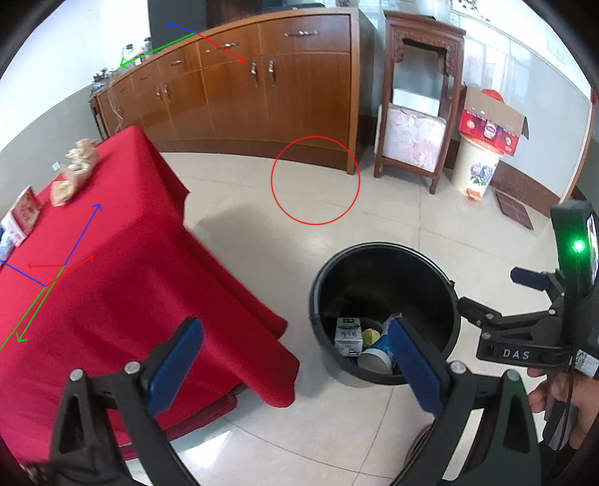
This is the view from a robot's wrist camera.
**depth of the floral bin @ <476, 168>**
The scene depth at the floral bin @ <476, 168> is 749 mm.

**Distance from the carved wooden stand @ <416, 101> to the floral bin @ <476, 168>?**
The straight-line distance between the floral bin @ <476, 168> and the carved wooden stand @ <416, 101> is 413 mm.

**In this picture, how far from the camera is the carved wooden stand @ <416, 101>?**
From where the picture was taken, the carved wooden stand @ <416, 101> is about 737 mm away.

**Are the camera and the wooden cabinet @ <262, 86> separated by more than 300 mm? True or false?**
True.

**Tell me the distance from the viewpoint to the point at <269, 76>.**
The range from the camera to the point at <269, 76> is 757 mm.

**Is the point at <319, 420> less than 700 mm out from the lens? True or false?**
True.

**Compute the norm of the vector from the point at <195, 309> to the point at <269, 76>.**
The segment joining the point at <195, 309> and the point at <269, 76> has a length of 1003 mm.

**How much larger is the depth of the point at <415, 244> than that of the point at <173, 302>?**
The depth offset of the point at <415, 244> relative to the point at <173, 302> is 537 mm.

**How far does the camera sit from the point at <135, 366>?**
The depth of the point at <135, 366> is 64 mm.

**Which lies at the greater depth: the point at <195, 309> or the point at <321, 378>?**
Of the two, the point at <195, 309> and the point at <321, 378>, the farther is the point at <321, 378>.

